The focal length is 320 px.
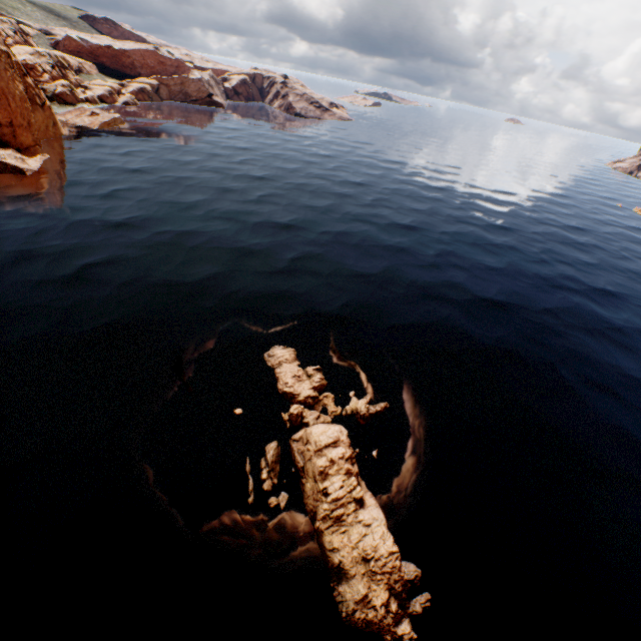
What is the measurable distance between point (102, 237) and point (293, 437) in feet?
101

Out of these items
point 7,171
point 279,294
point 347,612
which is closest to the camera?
point 347,612

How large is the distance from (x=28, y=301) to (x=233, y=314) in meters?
15.8

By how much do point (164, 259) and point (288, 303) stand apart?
1405cm

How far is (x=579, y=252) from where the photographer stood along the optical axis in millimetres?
53188

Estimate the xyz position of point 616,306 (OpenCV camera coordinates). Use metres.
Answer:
(37.08, -1.69, 40.16)

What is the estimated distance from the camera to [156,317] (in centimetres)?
2619

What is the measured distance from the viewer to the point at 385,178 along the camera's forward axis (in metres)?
70.6

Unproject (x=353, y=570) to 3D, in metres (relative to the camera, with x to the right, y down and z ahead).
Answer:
(1.46, 11.18, 14.34)

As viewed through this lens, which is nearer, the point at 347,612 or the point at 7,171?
the point at 347,612

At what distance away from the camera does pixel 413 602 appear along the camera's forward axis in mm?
14484

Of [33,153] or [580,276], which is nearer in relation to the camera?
[580,276]

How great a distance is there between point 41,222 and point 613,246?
8681cm

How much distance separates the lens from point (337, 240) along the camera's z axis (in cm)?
4259

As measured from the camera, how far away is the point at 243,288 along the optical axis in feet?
102

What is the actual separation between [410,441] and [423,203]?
51.7 m

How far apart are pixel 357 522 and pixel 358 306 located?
64.4 ft

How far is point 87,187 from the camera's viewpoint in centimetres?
4350

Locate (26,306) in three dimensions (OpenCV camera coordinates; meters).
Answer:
(-22.86, -1.05, 24.92)

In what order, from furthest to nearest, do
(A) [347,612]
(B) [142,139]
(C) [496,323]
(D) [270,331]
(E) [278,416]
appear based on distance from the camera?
1. (B) [142,139]
2. (C) [496,323]
3. (D) [270,331]
4. (E) [278,416]
5. (A) [347,612]

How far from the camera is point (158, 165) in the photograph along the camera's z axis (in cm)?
5459

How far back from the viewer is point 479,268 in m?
42.6

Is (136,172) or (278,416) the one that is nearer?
(278,416)
